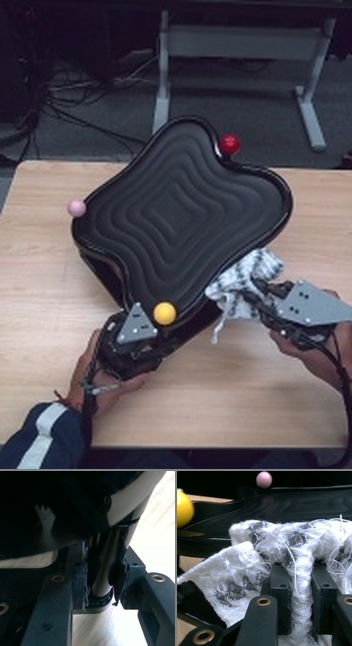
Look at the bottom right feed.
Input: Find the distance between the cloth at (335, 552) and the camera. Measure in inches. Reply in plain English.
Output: The camera sees the cloth at (335, 552) at a depth of 3.6 inches.
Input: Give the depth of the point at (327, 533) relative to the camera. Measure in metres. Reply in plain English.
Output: The point at (327, 533) has a depth from the camera of 0.089 metres.
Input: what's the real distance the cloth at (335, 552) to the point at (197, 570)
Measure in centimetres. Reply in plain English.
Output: The distance of the cloth at (335, 552) from the point at (197, 570) is about 7.8 centimetres.
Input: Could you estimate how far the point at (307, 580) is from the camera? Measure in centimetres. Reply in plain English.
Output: The point at (307, 580) has a depth from the camera of 8.4 centimetres.
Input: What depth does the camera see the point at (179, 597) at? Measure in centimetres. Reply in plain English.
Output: Looking through the camera, the point at (179, 597) is about 20.8 centimetres away.
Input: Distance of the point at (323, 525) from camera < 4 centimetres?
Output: No.
